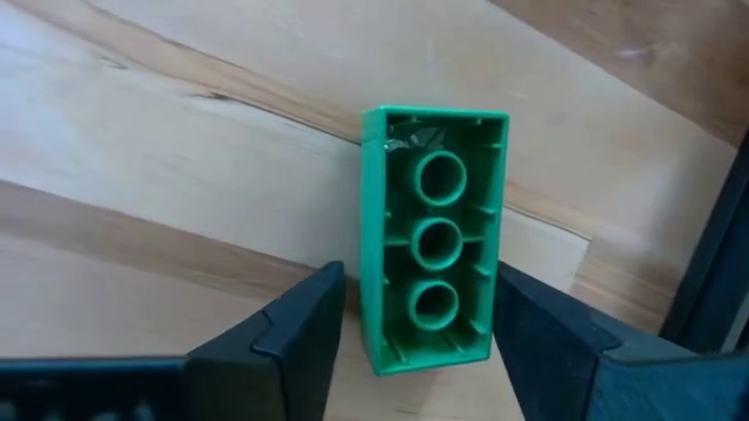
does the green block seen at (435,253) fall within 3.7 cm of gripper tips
yes

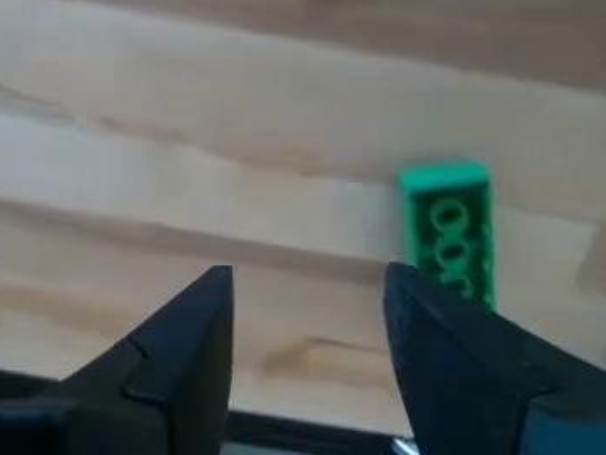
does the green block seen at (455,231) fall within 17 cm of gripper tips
yes

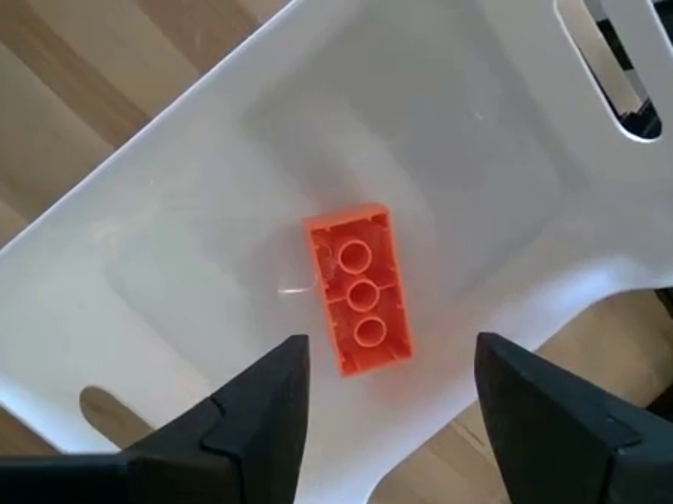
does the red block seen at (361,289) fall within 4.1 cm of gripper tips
no

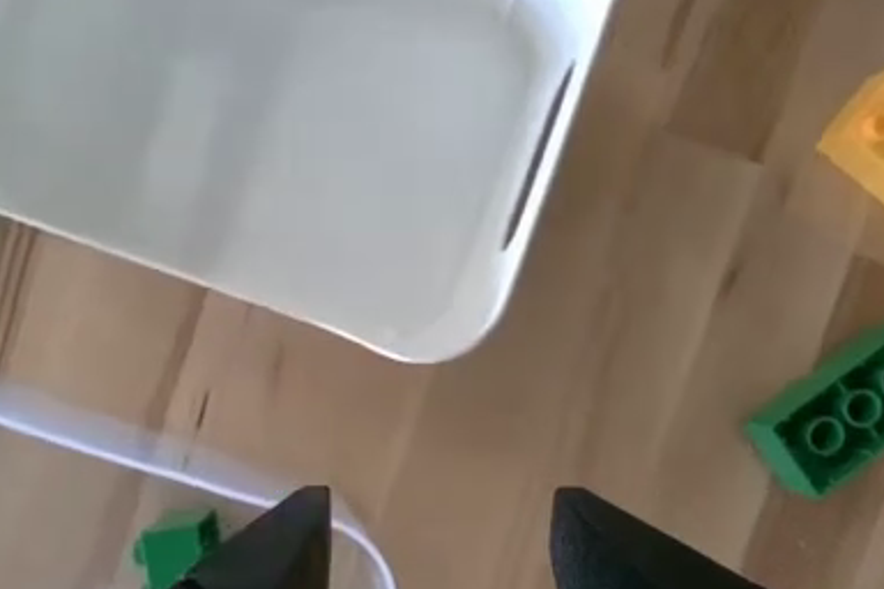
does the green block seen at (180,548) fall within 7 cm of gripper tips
no

